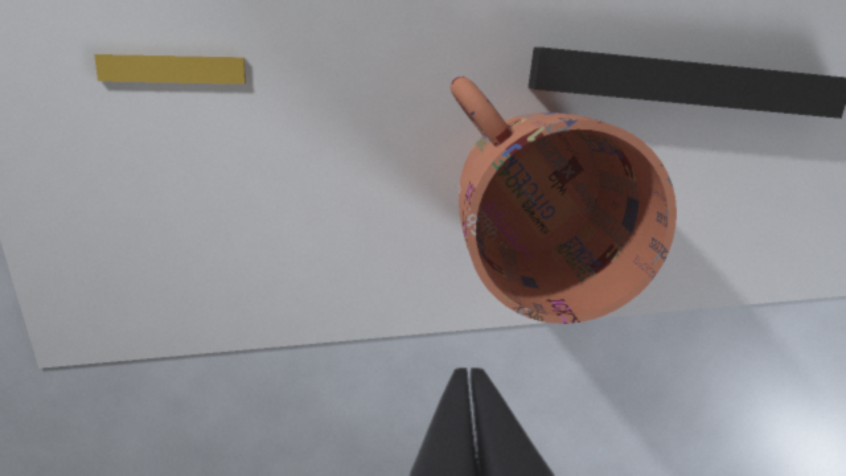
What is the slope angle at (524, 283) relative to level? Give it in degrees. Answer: 88
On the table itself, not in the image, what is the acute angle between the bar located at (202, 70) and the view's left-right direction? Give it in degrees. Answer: 1
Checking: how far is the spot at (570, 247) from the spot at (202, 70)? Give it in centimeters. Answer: 21.7
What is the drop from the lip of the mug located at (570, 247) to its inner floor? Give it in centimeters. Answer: 7.8
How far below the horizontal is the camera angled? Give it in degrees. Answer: 73
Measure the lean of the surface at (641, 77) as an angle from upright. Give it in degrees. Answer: 90
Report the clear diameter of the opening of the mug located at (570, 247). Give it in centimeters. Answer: 8.4
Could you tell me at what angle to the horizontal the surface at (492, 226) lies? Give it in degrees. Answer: 0
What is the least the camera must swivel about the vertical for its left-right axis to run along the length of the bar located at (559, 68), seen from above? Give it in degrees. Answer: 5
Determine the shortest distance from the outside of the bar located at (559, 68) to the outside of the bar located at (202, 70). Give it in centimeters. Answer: 14.9
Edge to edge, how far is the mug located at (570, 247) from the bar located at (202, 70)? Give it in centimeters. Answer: 10.9
